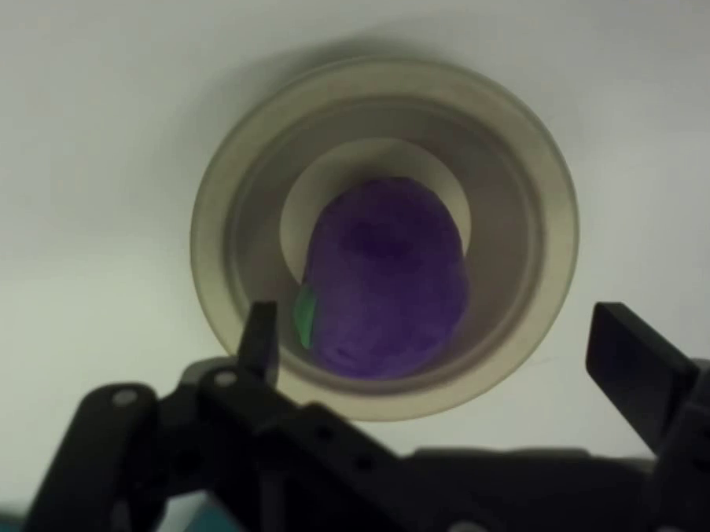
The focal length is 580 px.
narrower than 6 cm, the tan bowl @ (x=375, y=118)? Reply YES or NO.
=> NO.
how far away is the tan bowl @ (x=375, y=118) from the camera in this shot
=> Roughly 24.5 cm from the viewpoint.
